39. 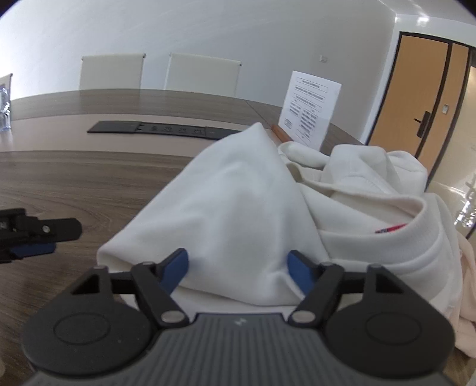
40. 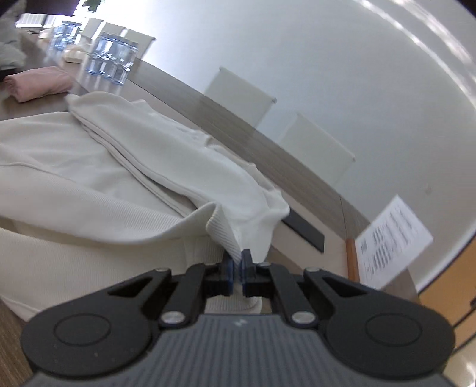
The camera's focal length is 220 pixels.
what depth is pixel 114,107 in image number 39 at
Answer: 63.3 cm
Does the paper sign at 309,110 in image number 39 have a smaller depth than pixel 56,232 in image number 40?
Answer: No
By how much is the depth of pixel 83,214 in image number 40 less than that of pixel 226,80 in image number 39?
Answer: 91.8 cm
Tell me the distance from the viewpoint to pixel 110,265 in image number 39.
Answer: 12.7 cm
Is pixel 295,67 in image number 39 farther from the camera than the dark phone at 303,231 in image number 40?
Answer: Yes
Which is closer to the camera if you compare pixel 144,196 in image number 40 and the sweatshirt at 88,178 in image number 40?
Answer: The sweatshirt at 88,178 in image number 40
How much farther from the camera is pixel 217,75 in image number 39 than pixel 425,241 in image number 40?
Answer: 74.4 cm
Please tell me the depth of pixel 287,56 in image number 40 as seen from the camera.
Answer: 192.0 cm
